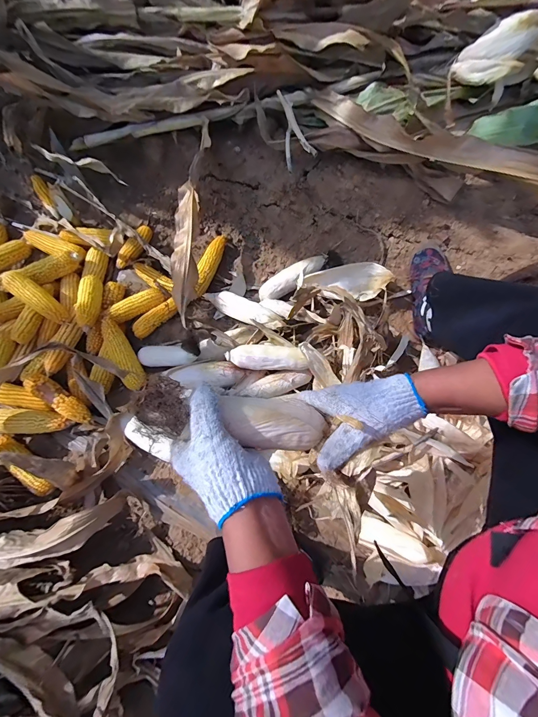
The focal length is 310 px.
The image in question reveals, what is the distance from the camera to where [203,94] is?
30.28 inches

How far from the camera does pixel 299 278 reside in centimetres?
79.4

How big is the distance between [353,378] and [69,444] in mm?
680

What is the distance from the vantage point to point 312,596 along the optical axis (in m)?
0.244

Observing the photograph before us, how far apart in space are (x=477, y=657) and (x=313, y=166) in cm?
93.4

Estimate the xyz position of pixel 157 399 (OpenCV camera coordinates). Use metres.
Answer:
(-0.105, 0.039, 0.291)

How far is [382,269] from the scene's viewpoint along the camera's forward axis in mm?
731

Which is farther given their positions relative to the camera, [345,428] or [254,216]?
[254,216]

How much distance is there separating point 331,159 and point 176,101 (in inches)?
16.33

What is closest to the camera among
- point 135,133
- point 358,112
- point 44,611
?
point 44,611

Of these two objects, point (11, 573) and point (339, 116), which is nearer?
point (11, 573)

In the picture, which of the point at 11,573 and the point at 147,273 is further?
the point at 147,273

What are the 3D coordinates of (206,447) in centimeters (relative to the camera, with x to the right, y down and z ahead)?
(-5.5, 7.8, 27.2)

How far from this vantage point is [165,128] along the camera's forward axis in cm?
81.4

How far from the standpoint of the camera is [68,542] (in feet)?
2.012

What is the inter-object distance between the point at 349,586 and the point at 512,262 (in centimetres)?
82.6

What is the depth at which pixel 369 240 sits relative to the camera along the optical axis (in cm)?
80.7

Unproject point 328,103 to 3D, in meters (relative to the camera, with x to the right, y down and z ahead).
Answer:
(0.148, -0.640, 0.781)

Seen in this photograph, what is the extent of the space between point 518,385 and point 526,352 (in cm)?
3.9

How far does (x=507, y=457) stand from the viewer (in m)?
0.398

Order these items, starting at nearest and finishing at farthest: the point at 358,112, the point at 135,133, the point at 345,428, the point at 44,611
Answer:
1. the point at 345,428
2. the point at 44,611
3. the point at 358,112
4. the point at 135,133

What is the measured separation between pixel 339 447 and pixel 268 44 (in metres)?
0.958

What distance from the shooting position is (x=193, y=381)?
71.2 centimetres
